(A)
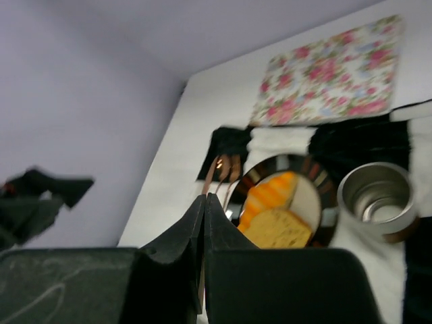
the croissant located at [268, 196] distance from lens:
44.3 centimeters.
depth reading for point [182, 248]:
7.3 centimeters.
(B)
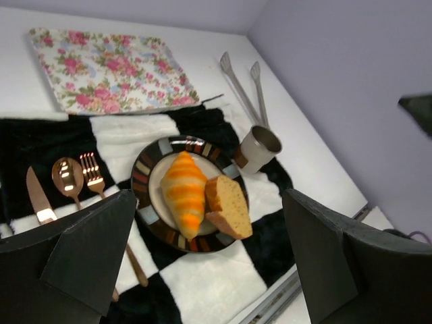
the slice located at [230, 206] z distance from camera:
42.9 centimeters.
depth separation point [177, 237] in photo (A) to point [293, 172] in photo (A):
38.6 centimeters.
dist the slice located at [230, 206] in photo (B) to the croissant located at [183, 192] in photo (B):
8.0 centimeters.
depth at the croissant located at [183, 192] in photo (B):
41.1 centimeters.
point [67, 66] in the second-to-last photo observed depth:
79.7 centimeters.
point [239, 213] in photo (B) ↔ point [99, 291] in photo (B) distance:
35.0 centimeters.
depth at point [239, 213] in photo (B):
44.2 centimeters.
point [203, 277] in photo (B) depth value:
40.0 centimeters.
